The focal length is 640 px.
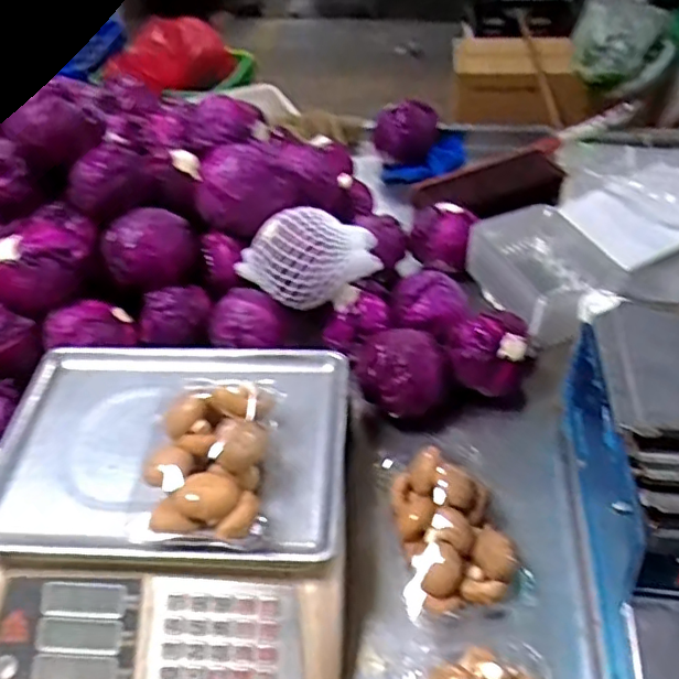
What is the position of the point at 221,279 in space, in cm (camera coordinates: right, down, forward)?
(-17.4, -8.8, 94.3)

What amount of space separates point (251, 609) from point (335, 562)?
0.279 ft

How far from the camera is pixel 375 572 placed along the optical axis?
2.259 ft

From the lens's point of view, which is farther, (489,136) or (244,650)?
(489,136)

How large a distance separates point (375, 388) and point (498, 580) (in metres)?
0.26

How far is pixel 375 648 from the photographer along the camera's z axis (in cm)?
61.1

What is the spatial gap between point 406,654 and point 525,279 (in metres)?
0.50

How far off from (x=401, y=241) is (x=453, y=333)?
26.3 centimetres

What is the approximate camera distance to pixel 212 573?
589 mm

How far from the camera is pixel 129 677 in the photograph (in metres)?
0.57

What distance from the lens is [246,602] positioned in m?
0.58

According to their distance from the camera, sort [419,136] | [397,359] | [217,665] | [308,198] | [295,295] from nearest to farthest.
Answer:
[217,665]
[397,359]
[295,295]
[308,198]
[419,136]

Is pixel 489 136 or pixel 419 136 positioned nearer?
pixel 419 136

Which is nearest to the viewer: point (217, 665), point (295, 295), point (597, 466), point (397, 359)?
point (217, 665)

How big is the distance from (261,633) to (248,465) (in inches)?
5.81

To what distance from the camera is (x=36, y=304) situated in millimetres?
829

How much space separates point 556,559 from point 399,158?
0.93 m

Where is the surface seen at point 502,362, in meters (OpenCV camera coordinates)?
(0.201, 0.028, 0.793)

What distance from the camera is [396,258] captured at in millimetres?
1070

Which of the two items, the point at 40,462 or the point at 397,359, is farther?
the point at 397,359

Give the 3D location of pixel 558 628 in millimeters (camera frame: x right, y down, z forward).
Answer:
(209, 276, 613)

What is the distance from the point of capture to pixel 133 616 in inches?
22.90

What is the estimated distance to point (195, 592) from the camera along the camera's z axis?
0.58 m
